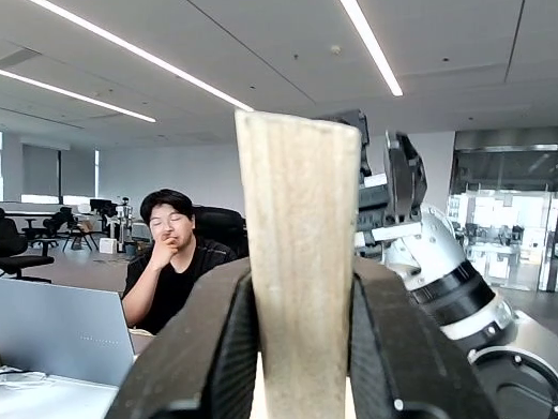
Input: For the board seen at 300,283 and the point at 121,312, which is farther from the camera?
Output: The point at 121,312 lies farther out.
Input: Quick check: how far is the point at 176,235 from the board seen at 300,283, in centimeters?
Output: Around 114.1 centimeters, point to point.
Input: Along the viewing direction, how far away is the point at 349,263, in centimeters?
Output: 7.3 centimeters.
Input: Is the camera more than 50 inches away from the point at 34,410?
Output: Nope.
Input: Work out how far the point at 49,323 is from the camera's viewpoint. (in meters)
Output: 0.633 meters from the camera.
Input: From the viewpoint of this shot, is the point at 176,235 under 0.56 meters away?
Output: Nope.
